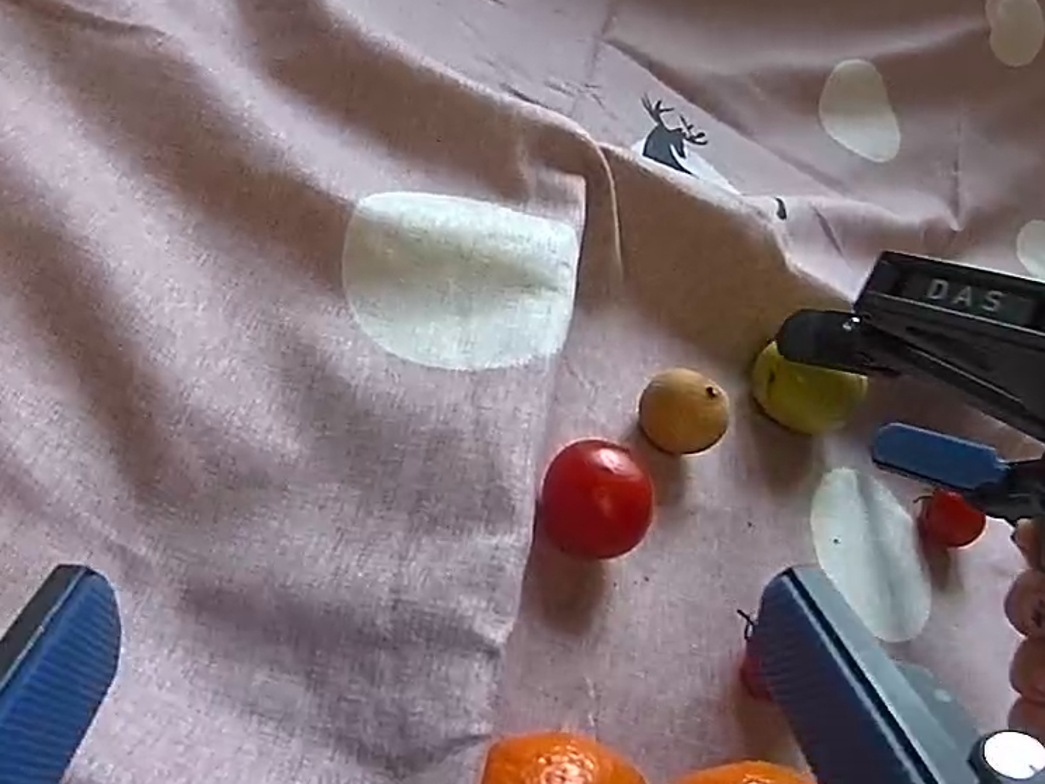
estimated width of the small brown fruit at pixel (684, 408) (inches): 1.1
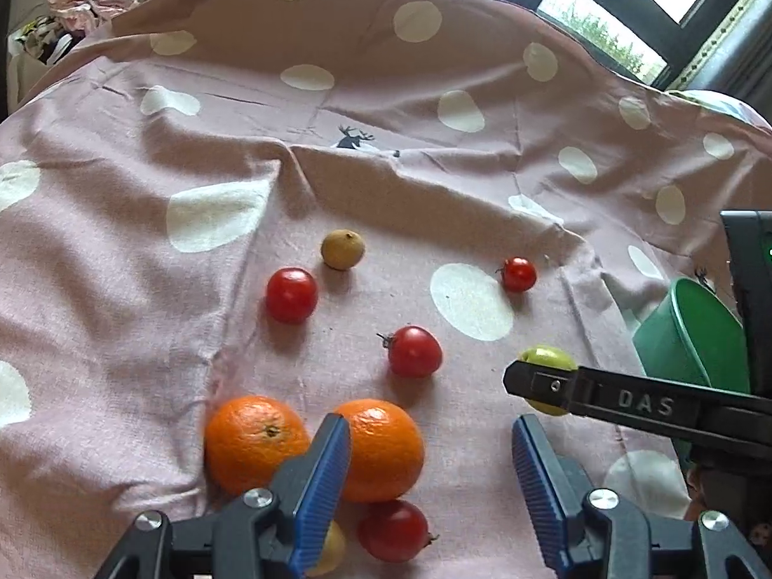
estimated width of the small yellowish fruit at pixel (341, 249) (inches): 1.0
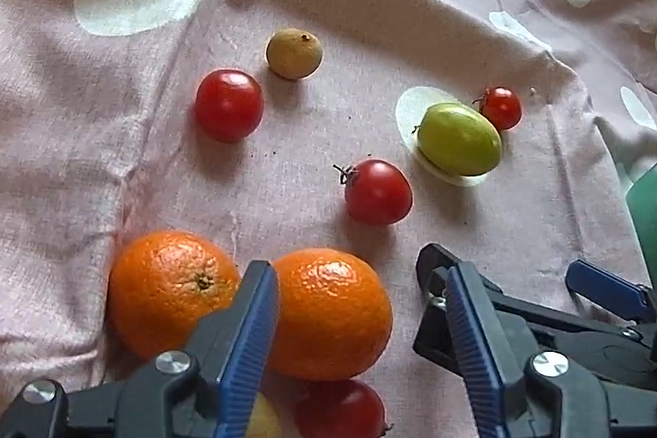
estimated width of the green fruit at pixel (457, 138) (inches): 1.8
